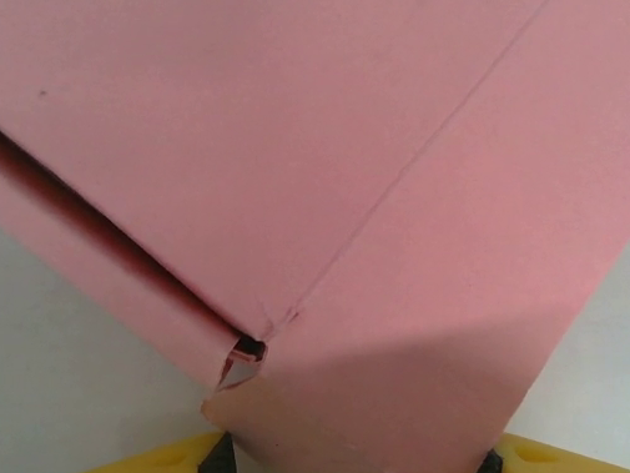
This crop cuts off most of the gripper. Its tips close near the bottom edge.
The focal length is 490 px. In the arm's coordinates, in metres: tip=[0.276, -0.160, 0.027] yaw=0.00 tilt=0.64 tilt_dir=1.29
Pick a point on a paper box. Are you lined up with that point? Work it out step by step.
Paper box: pixel (383, 177)
Where the gripper would land if lowered vertically: (352, 456)
Offset right in the image ≈ -0.001 m
Offset up in the image ≈ 0.045 m
Image right, in the arm's axes = (cos(yaw), sin(yaw)) = (cos(0.00), sin(0.00)) = (1.000, 0.000)
Image up, in the arm's axes = (-sin(yaw), cos(yaw)) = (0.000, 1.000)
Move = offset right × image right + offset up × image up = -0.001 × (1.000, 0.000) + 0.045 × (0.000, 1.000) = (-0.001, 0.045) m
New position = tip + move = (0.276, -0.160) + (-0.001, 0.045) = (0.275, -0.115) m
Length of the move = √((-0.001)² + 0.045²) = 0.045 m
Lined up (within 0.02 m)? 0.045 ≥ 0.02, so no
